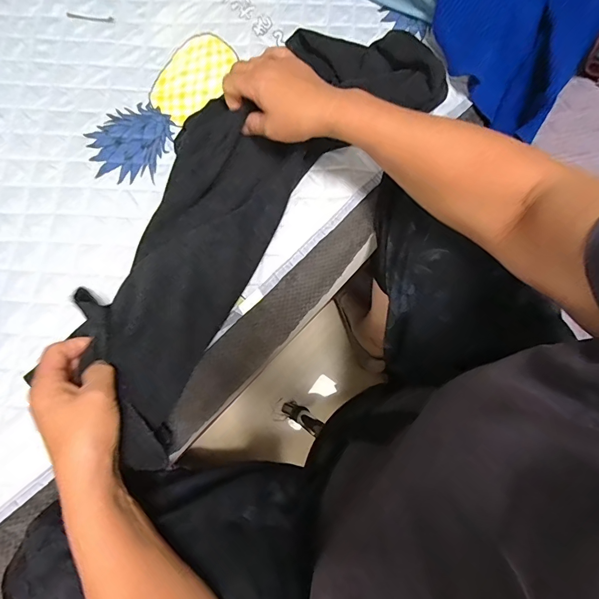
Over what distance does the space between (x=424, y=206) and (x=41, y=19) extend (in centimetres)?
59.1

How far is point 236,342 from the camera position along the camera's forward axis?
467mm

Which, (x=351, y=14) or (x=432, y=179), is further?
(x=351, y=14)

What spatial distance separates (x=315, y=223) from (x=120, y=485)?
0.341 meters

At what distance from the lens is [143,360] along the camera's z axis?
15.91 inches

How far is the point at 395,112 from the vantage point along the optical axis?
0.381 meters

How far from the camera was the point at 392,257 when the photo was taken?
49.3cm

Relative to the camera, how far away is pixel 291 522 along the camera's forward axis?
40.5 cm

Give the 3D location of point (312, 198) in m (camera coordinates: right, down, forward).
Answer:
(0.016, -0.127, 0.496)

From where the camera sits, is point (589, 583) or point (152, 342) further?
point (152, 342)

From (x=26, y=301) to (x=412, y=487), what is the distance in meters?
0.456

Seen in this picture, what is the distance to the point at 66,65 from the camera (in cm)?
53.8

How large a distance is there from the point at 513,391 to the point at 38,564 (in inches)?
15.97

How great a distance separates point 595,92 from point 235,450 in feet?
2.736

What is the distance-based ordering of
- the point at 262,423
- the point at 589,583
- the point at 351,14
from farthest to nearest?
1. the point at 262,423
2. the point at 351,14
3. the point at 589,583

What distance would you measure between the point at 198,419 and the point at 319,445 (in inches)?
6.39

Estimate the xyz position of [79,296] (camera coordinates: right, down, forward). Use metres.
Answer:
(-0.217, -0.003, 0.388)

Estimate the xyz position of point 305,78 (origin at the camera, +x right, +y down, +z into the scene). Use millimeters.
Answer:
(7, -232, 412)

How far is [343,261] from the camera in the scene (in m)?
0.507

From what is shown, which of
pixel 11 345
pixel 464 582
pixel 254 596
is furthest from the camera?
pixel 11 345

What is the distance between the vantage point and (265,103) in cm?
41.2

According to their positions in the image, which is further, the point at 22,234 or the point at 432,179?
the point at 22,234

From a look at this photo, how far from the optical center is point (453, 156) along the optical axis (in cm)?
34.4
